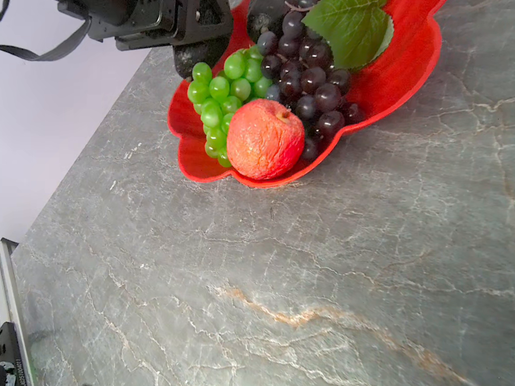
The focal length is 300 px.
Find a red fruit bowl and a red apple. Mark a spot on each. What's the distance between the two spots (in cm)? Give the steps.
Red fruit bowl: pixel (404, 62), depth ≈ 21.5 cm
Red apple: pixel (266, 138), depth ≈ 20.2 cm
Difference across the image ≈ 11.6 cm
Depth difference = 21.5 − 20.2 = 1.3 cm
Total distance = √(difference across the image² + depth difference²) = √(11.6² + 1.3²) = 11.7 cm
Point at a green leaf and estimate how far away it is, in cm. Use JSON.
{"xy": [348, 20], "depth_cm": 23.4}
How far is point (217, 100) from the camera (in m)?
0.273
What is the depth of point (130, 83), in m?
0.541
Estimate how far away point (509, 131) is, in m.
0.190
